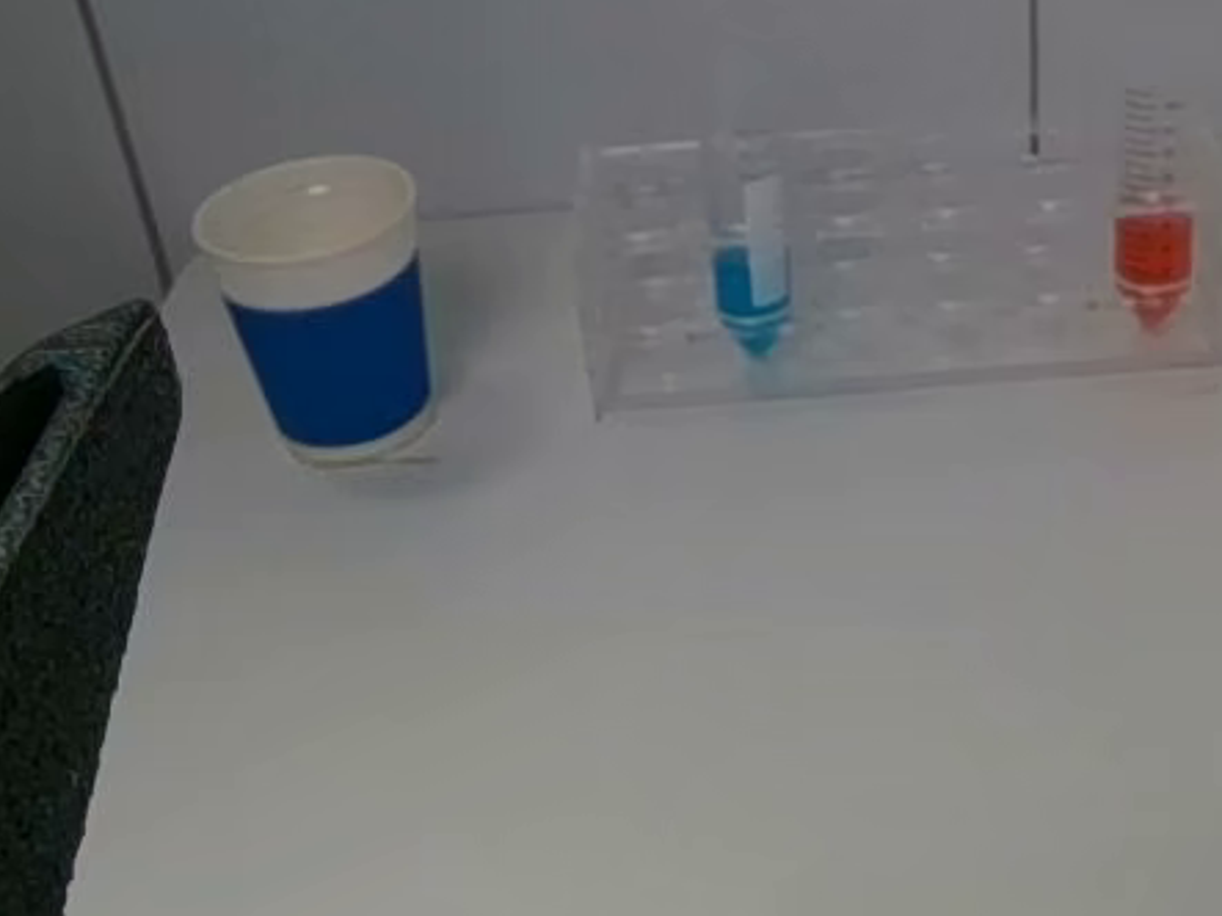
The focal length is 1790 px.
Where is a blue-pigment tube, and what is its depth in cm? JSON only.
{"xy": [754, 271], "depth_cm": 64.0}
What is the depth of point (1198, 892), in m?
0.45
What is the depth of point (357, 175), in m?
0.64
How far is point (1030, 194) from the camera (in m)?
0.74
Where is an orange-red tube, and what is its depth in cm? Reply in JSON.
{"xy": [1151, 227], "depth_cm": 65.5}
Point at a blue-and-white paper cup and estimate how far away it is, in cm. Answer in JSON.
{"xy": [326, 304], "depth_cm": 60.1}
